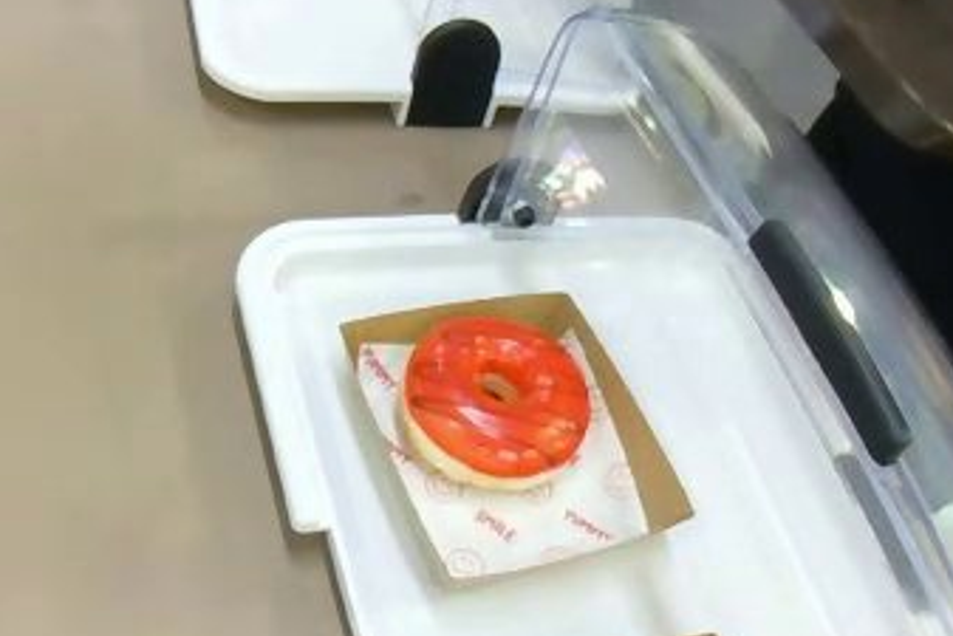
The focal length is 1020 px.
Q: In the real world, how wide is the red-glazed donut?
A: Roughly 3.5 inches
